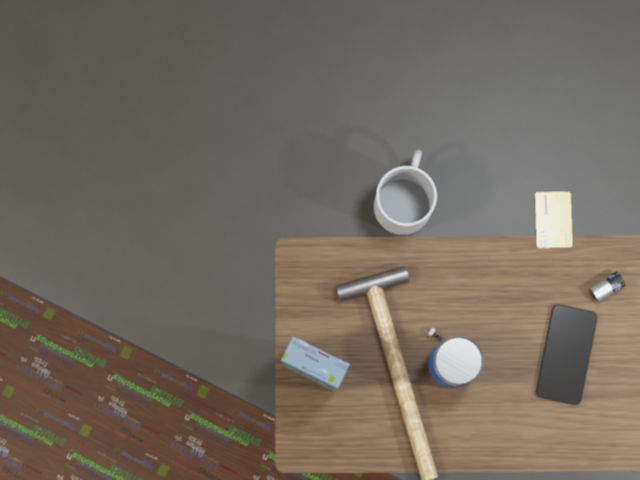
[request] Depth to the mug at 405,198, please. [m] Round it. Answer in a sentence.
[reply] The camera is separated from the mug at 405,198 by 2.5 meters.
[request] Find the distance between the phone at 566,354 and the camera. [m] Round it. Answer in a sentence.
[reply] By my estimate, the phone at 566,354 is 2.5 meters from the camera.
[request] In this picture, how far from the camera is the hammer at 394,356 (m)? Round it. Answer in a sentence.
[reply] The range from the camera to the hammer at 394,356 is 2.5 meters.
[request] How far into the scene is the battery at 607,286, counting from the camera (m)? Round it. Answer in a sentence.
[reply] By my estimate, the battery at 607,286 is 2.5 meters from the camera.
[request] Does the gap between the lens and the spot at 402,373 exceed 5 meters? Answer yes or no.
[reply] no
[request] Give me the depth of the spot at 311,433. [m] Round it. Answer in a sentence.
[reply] The camera sees the spot at 311,433 at a depth of 2.5 meters.
